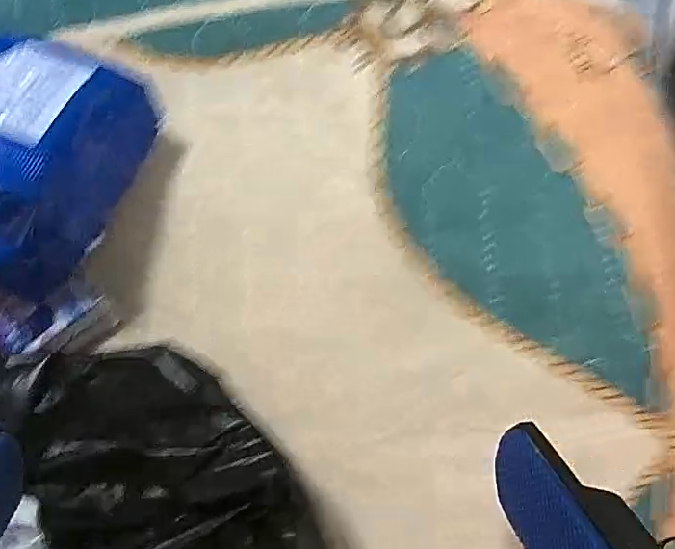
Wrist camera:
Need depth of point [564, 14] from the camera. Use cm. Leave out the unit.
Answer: 19.6
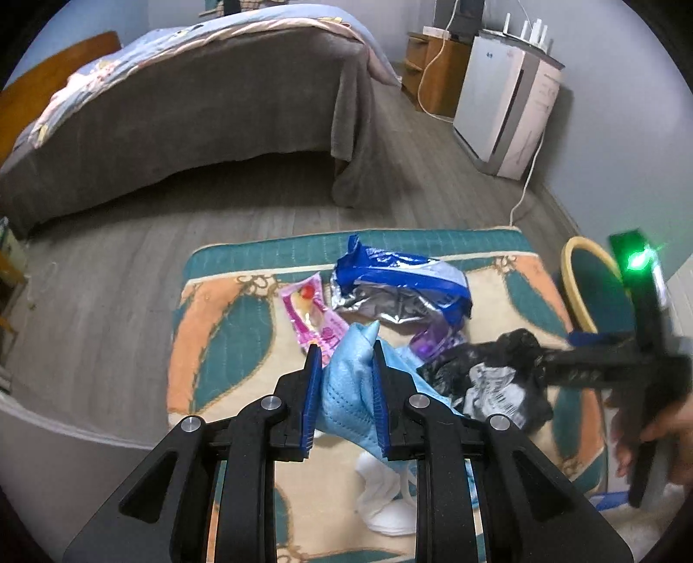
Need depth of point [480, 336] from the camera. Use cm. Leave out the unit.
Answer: 28.2
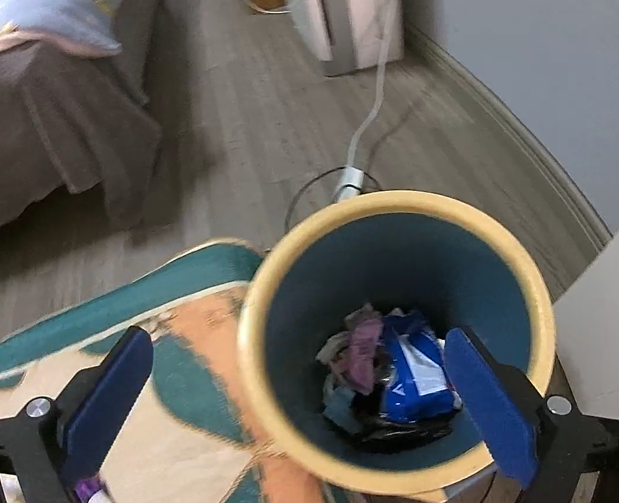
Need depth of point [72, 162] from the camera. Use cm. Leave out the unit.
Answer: 58.4
